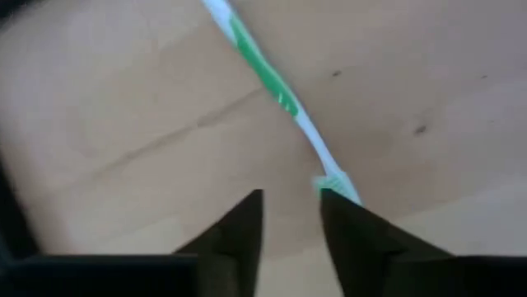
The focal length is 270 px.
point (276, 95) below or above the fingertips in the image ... Above.
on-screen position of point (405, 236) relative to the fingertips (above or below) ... Below.
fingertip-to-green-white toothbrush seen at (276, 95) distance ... 2.6 in.
